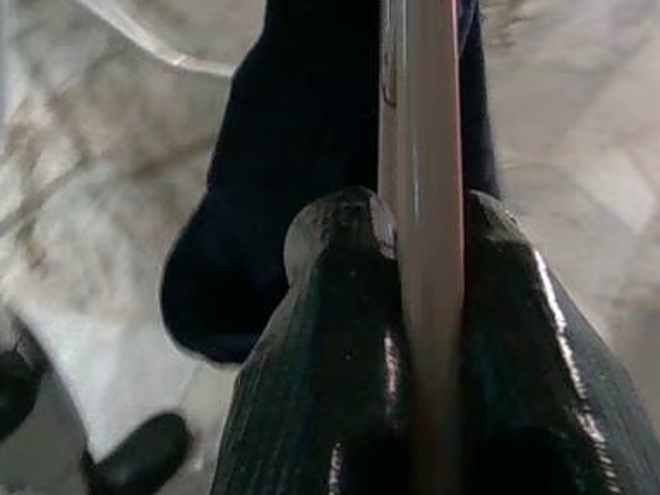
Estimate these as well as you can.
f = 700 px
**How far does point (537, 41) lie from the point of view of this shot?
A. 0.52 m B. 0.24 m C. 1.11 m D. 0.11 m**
C

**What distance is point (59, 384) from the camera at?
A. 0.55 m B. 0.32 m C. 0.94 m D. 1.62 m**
A

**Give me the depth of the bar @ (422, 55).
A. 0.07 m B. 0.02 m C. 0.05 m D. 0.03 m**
A

